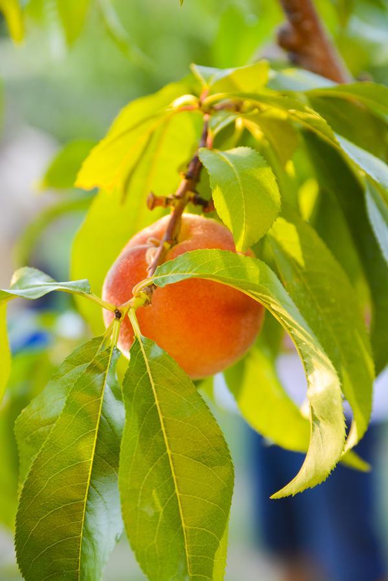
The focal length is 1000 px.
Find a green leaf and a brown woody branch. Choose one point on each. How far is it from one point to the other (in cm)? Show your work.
Green leaf: pixel (299, 333), depth ≈ 36.6 cm
Brown woody branch: pixel (180, 201), depth ≈ 44.4 cm
Offset in the image plane ≈ 7.1 cm
Depth offset = 44.4 − 36.6 = 7.8 cm
Total distance = √(offset in the image plane² + depth offset²) = √(7.1² + 7.8²) = 10.5 cm
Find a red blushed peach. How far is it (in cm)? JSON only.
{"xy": [185, 303], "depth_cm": 41.0}
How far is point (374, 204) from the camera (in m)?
0.427
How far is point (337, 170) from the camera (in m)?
0.529
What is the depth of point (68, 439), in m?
0.374
